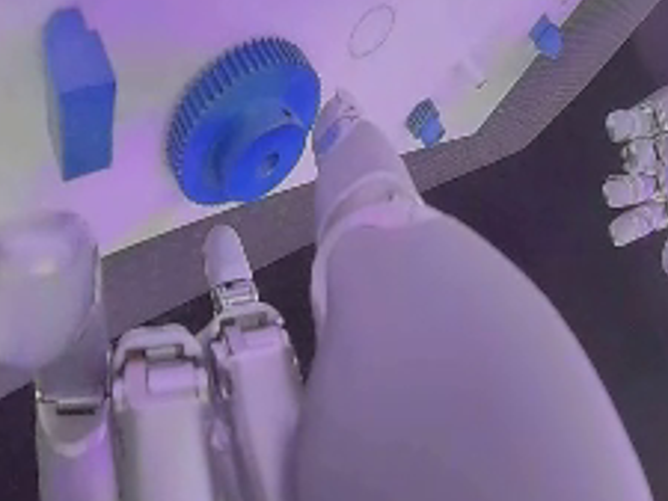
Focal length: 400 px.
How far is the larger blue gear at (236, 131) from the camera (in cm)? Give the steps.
Real span ≈ 5.6 cm
Endpoints: (182, 186), (308, 61)
Apparent span = √((308 − 182)² + (186 − 61)²) = 177 px
Depth = focal length × real span ÷ apparent span = 400 × 5.6 ÷ 177 = 12.7 cm
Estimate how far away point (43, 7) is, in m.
0.069
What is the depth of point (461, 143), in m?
0.409
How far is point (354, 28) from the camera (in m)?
0.152
